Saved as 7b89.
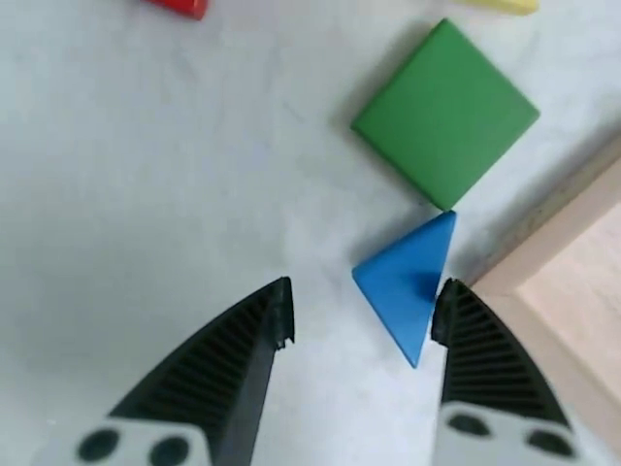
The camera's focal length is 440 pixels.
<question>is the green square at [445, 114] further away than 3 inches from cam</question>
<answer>Yes</answer>
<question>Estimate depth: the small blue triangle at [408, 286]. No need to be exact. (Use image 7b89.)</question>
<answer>Around 5 inches</answer>
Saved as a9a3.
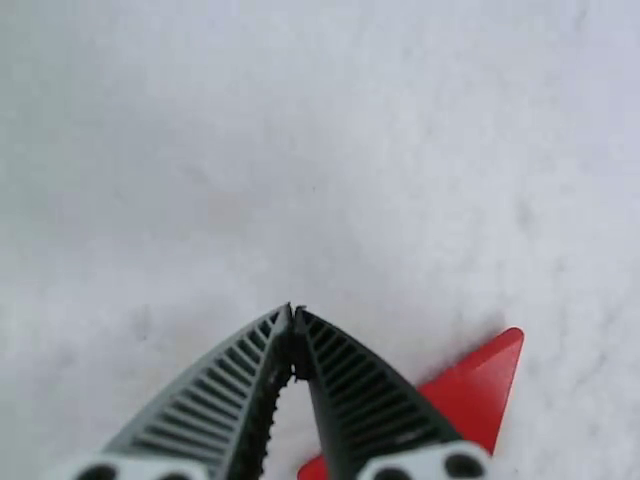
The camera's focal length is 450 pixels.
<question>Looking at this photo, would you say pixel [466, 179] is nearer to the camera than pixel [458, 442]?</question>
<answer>No</answer>
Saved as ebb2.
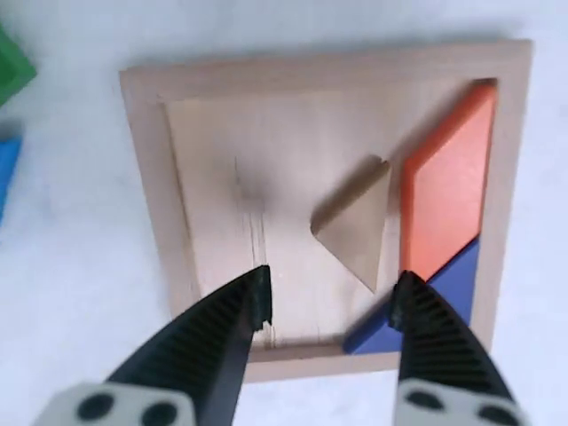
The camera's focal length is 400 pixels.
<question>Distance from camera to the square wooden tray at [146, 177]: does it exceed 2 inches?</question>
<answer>Yes</answer>
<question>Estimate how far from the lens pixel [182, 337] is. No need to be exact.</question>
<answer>Around 4 inches</answer>
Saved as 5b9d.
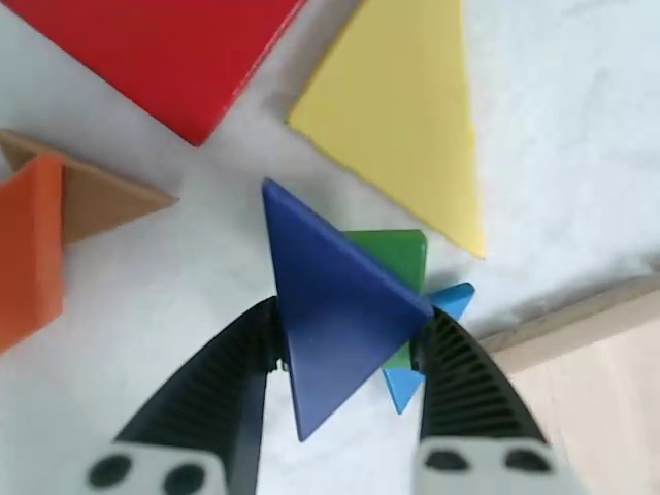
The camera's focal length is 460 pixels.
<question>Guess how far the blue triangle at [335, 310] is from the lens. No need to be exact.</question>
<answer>Around 5 inches</answer>
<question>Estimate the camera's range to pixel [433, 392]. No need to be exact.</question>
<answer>Around 4 inches</answer>
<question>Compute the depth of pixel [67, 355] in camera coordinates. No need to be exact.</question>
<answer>Around 6 inches</answer>
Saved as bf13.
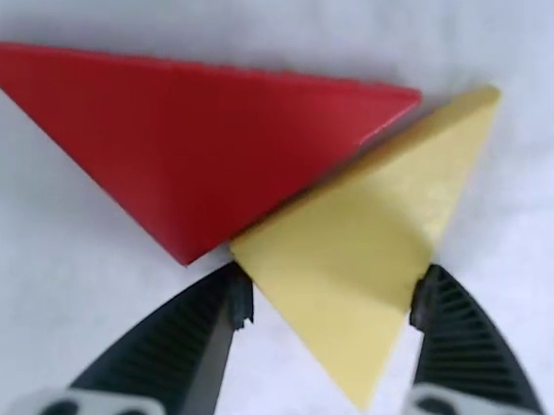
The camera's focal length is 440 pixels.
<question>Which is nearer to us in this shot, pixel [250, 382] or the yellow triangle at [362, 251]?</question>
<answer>The yellow triangle at [362, 251]</answer>
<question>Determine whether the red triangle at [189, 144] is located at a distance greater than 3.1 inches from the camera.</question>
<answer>Yes</answer>
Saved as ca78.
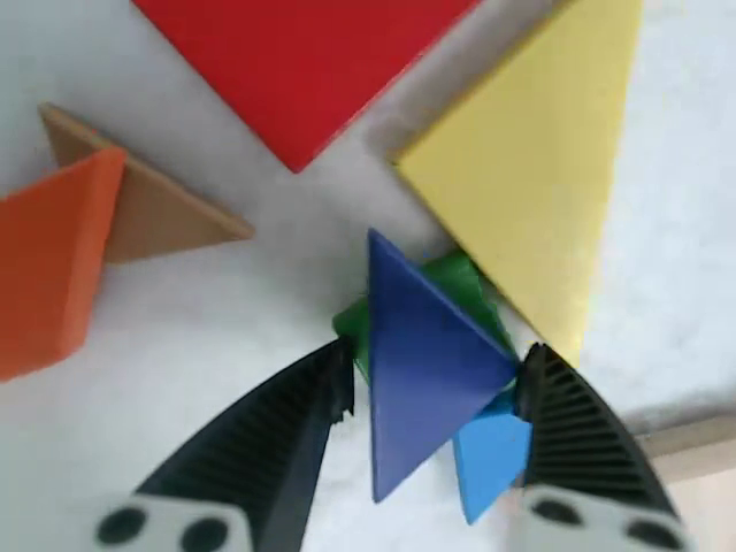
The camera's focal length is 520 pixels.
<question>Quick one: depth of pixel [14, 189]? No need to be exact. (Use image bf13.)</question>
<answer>Around 5 inches</answer>
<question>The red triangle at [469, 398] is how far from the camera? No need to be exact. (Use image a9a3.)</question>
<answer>Around 6 inches</answer>
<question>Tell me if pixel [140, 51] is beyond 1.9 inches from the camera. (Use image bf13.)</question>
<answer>Yes</answer>
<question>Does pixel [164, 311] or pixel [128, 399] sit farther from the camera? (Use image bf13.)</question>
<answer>Pixel [164, 311]</answer>
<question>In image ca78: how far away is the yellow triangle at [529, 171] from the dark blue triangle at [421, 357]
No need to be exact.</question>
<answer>Around 2 inches</answer>
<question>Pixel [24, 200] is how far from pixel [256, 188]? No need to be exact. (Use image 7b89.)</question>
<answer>Around 3 inches</answer>
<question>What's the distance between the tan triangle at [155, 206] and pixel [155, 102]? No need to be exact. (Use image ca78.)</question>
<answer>Around 1 inch</answer>
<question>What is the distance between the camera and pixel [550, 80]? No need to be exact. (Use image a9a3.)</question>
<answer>Around 6 inches</answer>
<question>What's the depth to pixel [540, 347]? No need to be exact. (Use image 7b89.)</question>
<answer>Around 6 inches</answer>
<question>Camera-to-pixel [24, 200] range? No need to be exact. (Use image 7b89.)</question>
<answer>Around 5 inches</answer>
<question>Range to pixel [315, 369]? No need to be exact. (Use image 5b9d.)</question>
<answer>Around 5 inches</answer>
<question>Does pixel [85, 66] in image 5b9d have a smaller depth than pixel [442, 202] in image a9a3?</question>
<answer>Yes</answer>
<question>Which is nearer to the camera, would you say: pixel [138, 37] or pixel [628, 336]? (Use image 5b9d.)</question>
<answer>Pixel [138, 37]</answer>
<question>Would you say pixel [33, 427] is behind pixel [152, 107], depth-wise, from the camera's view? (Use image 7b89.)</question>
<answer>Yes</answer>
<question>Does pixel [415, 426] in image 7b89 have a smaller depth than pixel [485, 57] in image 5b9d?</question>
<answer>No</answer>
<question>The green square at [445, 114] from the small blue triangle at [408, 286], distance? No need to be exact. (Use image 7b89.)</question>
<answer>Around 2 inches</answer>
